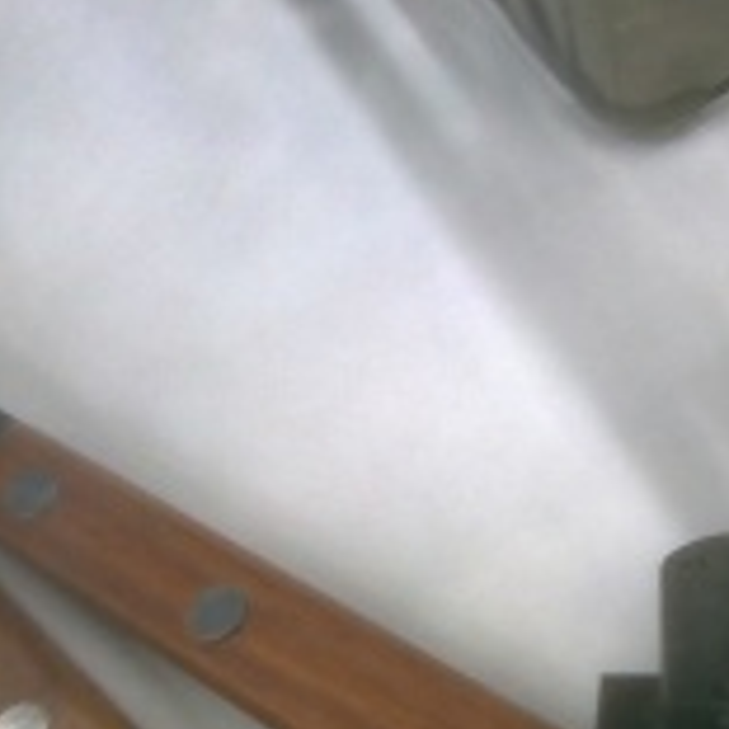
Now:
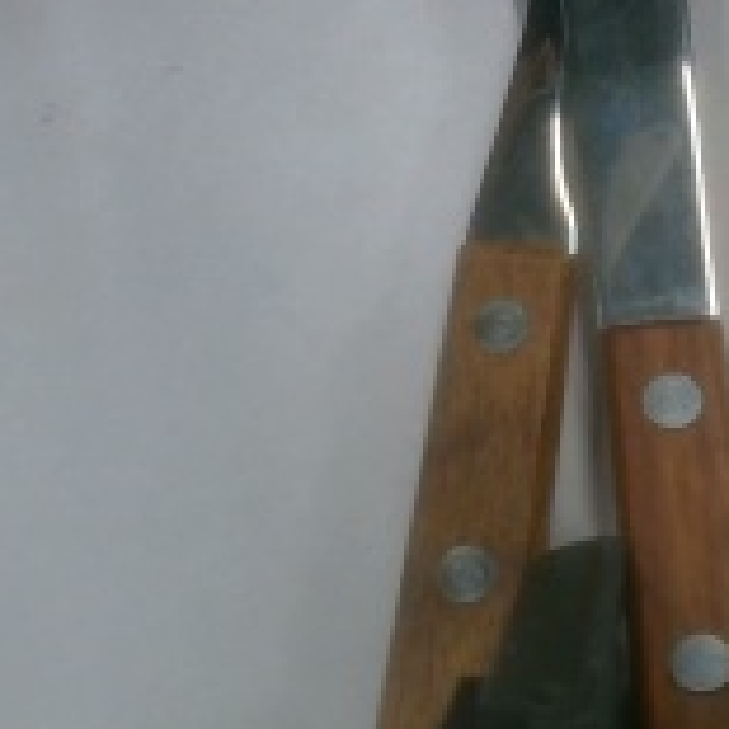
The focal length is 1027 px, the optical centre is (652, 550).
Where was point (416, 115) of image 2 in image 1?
out of view
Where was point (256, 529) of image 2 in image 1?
out of view
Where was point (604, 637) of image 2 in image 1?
on the gripper
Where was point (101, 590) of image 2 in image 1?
out of view
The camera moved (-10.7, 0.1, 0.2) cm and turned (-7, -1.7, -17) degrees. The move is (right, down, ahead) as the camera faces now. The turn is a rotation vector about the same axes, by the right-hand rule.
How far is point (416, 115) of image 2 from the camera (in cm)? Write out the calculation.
Same point in image 1: out of view, so can't triangulate
Estimated depth ≈ 13.0 cm
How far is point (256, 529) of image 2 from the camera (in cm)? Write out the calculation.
Same point in image 1: out of view, so can't triangulate
Estimated depth ≈ 11.8 cm
